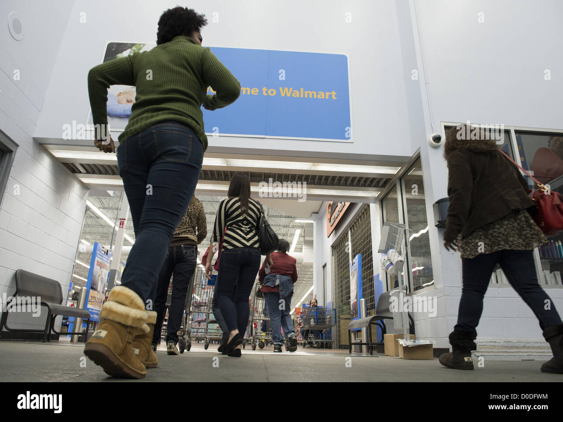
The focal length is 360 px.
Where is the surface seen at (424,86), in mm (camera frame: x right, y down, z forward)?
(2191, -1901, 5494)

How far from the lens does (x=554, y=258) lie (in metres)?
4.72

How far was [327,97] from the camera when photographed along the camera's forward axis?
19.8ft

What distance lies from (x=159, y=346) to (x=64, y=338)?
21.8 feet

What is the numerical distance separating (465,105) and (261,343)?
5727 millimetres

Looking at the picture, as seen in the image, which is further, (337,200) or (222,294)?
(337,200)

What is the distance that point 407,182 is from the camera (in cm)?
603

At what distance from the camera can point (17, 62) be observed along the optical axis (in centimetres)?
512

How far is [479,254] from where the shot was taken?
2.21 meters

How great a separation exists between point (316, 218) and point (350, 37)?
25.5ft

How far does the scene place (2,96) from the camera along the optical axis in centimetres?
485

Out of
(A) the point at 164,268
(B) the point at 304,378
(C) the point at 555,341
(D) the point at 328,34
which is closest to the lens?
(B) the point at 304,378

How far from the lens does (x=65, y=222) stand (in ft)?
21.0

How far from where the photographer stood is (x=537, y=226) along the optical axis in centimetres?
219

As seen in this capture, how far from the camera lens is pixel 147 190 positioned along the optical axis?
1465mm

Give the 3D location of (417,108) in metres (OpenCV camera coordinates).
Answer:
(2.14, -1.62, 5.65)

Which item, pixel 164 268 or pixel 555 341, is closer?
pixel 555 341

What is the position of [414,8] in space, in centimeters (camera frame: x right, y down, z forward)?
(226, -344, 610)

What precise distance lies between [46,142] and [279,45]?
419cm

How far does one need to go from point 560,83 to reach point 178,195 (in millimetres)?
6868

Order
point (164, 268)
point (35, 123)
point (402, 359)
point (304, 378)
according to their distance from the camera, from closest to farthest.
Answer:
point (304, 378), point (164, 268), point (402, 359), point (35, 123)

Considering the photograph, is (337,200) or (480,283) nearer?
(480,283)

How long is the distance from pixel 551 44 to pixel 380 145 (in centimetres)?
344
